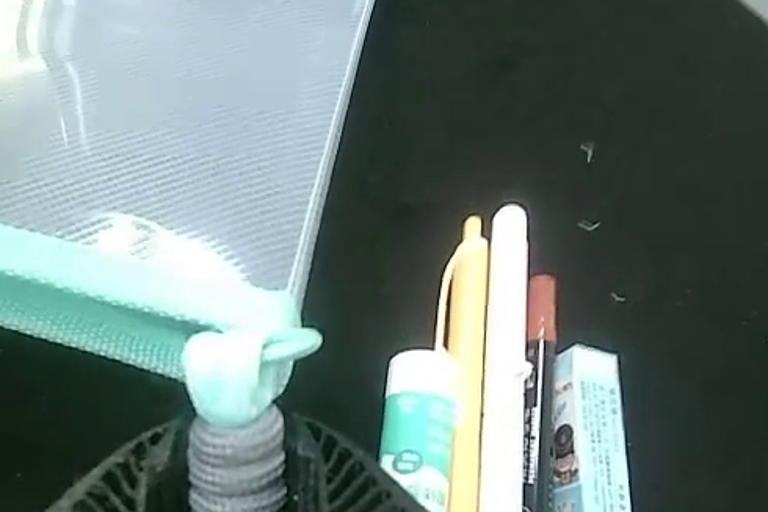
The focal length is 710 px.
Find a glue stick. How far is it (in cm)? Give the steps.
Location: (422, 426)
Opposite edges: (381, 431), (451, 437)
Span in pixels = √((451 − 381)² + (437 − 431)²) = 70 px
Real span ≈ 1.9 cm
Distance = focal length × real span / span in pixels = 710 × 1.9 / 70 = 19.3 cm
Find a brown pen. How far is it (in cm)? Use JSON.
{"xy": [541, 436], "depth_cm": 21.3}
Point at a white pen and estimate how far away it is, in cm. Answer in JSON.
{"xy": [505, 387], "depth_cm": 21.5}
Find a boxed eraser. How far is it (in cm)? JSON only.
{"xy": [590, 465], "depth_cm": 20.7}
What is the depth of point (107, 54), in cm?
23.9
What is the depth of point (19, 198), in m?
0.20
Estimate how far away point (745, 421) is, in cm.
24.5
